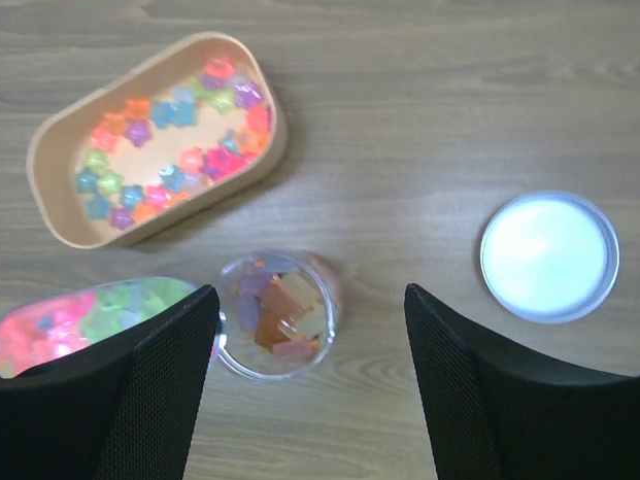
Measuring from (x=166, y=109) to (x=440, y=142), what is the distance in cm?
21.2

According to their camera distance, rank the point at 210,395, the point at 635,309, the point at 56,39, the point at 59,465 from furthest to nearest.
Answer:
1. the point at 56,39
2. the point at 210,395
3. the point at 635,309
4. the point at 59,465

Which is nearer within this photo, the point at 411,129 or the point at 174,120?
the point at 411,129

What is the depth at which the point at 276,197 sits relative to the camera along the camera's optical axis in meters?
0.309

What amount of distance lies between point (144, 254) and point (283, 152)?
0.460 feet

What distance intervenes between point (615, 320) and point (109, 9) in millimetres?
454

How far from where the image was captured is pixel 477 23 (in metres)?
0.283

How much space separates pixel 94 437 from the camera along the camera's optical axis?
7.3cm

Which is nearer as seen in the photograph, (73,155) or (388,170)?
(388,170)

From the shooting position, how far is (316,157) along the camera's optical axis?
0.996 ft

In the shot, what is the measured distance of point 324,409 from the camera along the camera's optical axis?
0.985 feet

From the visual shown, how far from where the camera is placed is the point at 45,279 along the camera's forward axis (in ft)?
1.133

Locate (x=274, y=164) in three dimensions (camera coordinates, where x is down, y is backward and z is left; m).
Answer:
(-0.055, -0.296, 0.033)

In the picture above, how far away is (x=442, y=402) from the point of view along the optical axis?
4.07 inches

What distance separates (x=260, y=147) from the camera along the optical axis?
0.983 ft

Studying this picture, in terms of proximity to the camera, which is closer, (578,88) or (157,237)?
(578,88)

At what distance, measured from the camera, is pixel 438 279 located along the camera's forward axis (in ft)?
0.939

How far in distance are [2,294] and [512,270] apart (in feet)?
1.372

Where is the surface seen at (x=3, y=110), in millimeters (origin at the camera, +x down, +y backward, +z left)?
(-114, -355, 278)

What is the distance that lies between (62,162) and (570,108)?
38.3 centimetres

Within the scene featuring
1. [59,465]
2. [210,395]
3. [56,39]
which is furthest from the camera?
[56,39]

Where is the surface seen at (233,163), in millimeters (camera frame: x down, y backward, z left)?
(-57, -302, 64)

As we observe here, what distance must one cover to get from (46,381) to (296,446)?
10.73 inches
